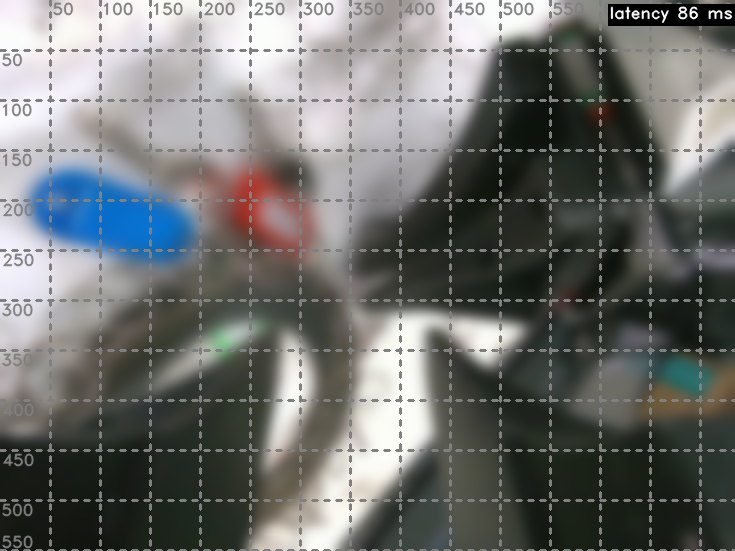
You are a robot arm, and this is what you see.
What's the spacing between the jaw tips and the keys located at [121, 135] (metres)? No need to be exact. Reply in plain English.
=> From the end effector fingertips to the keys located at [121, 135] it is 0.10 m.
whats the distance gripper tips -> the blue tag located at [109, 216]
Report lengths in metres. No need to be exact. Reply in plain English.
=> Measured from the fingertips, the blue tag located at [109, 216] is 0.09 m away.
